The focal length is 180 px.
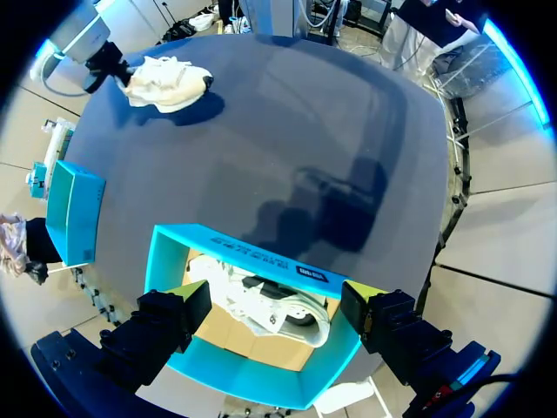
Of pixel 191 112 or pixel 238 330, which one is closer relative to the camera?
pixel 238 330

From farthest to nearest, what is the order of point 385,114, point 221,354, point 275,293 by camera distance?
1. point 385,114
2. point 221,354
3. point 275,293

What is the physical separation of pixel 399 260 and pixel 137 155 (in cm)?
74.8

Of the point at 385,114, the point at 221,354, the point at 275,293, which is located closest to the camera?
the point at 275,293

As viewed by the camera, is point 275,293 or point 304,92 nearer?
point 275,293

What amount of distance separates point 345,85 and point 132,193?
0.654 m

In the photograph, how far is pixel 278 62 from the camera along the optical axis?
393mm

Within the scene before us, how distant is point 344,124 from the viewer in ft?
1.239

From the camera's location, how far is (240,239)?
37.8 cm

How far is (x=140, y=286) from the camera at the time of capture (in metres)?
0.386

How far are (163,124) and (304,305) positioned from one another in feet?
1.827

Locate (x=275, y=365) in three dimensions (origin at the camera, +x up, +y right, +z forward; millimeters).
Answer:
(-390, -4, 353)

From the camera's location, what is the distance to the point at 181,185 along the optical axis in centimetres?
38.9

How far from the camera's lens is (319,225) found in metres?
0.371

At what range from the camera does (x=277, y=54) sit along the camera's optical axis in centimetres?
39.5

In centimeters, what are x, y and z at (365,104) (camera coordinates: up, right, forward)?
(28.4, 23.1, 37.7)

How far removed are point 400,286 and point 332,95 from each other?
0.510m

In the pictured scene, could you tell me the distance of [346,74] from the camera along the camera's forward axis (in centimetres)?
38.3

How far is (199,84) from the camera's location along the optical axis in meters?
0.270

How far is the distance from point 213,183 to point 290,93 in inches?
11.31

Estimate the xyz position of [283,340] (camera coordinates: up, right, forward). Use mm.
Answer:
(-300, 15, 358)

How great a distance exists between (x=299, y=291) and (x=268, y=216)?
0.161m
